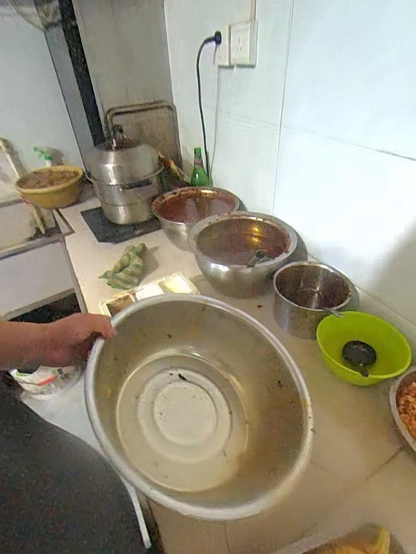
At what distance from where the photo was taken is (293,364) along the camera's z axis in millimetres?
564

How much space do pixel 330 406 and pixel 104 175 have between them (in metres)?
0.964

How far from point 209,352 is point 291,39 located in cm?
56.1

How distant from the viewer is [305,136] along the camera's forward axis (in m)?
0.779

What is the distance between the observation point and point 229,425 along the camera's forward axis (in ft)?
1.801

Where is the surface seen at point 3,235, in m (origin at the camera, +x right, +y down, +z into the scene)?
(-1.100, -0.221, 1.582)

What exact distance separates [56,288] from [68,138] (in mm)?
787

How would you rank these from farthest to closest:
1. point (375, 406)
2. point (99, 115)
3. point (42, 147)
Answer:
point (42, 147)
point (99, 115)
point (375, 406)

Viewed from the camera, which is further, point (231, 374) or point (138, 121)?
point (138, 121)

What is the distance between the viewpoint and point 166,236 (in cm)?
107.7

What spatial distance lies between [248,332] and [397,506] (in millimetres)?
388

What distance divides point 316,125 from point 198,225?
1.323 ft

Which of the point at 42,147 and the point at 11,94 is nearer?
the point at 11,94

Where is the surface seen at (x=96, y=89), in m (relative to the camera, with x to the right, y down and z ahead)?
(-0.401, -0.671, 1.055)

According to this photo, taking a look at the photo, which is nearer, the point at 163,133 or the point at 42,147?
the point at 163,133

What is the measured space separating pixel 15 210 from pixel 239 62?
1.379 m

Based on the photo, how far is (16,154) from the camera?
1.454 m

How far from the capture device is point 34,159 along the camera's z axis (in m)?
1.487

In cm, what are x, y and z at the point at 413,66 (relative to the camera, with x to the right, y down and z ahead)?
(38.1, -39.0, 54.5)

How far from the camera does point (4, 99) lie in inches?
52.66

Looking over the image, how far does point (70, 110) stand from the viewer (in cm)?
138.1

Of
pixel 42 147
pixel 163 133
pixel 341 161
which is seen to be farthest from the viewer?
pixel 42 147

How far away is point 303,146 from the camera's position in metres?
0.827
